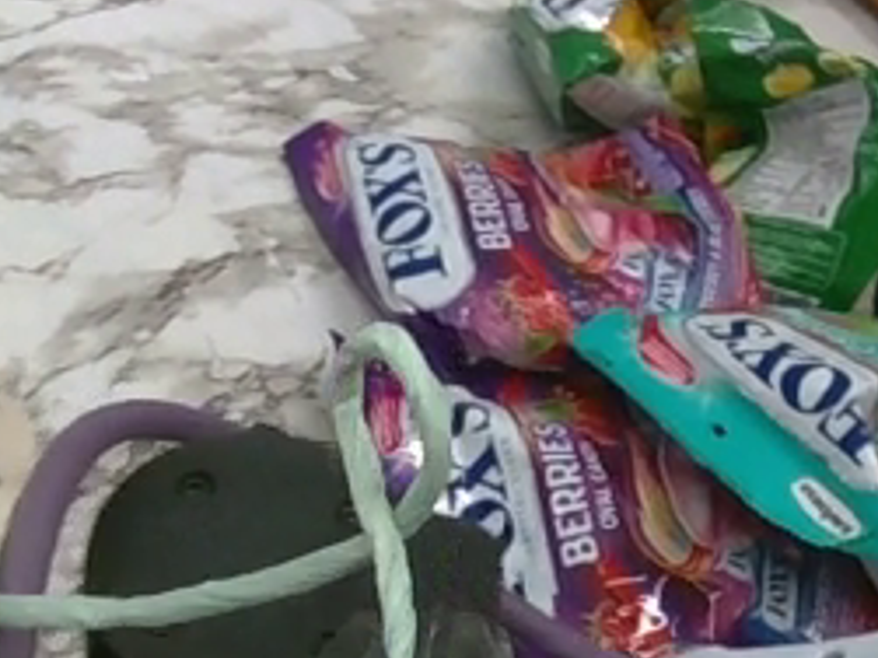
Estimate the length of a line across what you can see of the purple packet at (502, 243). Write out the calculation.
Real size ≈ 14.5 cm
Opposite edges: (331, 246), (744, 241)
Apparent size = √((744 − 331)² + (246 − 241)²) = 413 px
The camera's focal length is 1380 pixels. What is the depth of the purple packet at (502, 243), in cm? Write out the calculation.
Distance = focal length × real size ÷ apparent size = 1380 × 14.5 ÷ 413 = 48.5 cm
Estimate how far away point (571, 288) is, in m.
0.449
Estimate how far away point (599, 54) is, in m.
0.510
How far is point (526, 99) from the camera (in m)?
0.581
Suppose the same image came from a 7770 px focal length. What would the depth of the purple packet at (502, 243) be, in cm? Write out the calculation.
Distance = focal length × real size ÷ apparent size = 7770 × 14.5 ÷ 413 = 272.8 cm
